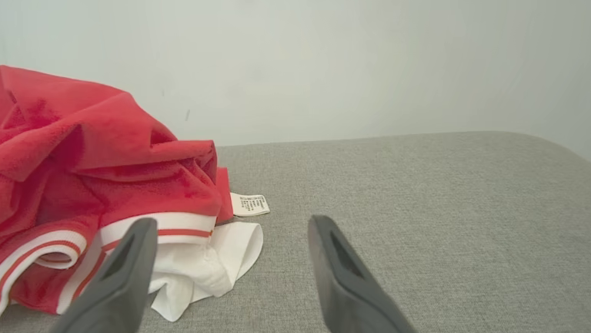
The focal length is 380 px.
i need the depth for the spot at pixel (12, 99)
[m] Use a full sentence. Seen from the camera, the spot at pixel (12, 99) lies at a depth of 0.198 meters.
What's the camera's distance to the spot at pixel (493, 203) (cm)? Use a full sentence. From where the picture was taken, the spot at pixel (493, 203) is about 32.7 centimeters away.
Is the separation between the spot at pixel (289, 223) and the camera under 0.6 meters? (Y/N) Y
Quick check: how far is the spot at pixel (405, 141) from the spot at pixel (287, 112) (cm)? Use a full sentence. The 3D distance between the spot at pixel (405, 141) and the spot at pixel (287, 112) comes to 21.6 centimeters.
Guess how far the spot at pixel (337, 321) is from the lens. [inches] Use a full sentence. The distance between the lens and the spot at pixel (337, 321) is 3.3 inches.
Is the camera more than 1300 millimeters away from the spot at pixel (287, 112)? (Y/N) N
